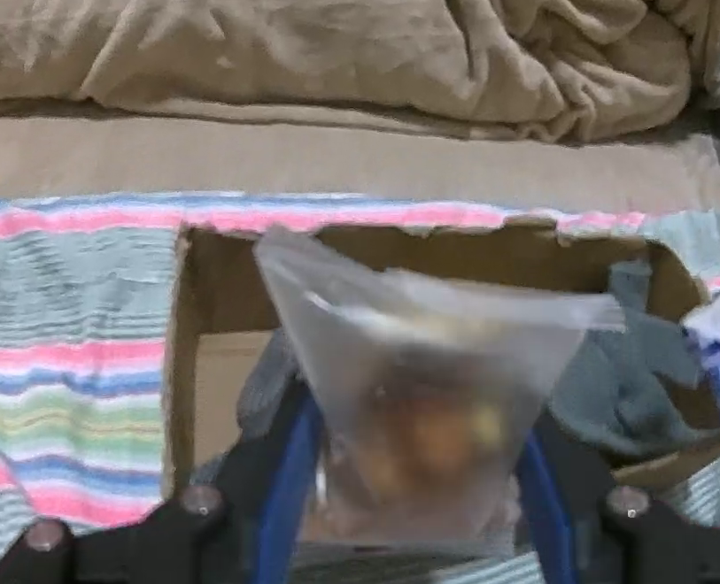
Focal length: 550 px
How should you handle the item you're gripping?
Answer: Keep a gentle, steady grip so that you don't tear it or spill what's inside.
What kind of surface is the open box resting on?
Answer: A bed with striped fabric
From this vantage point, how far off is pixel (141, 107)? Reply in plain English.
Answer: 41.2 centimeters from the camera.
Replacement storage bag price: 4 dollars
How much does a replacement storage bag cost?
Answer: A replacement storage bag costs 4 dollars.
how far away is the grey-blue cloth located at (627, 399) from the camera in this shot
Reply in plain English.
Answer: It's roughly 23.5 centimeters from the lens.
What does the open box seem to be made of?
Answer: It seems to be made of brown cardboard.
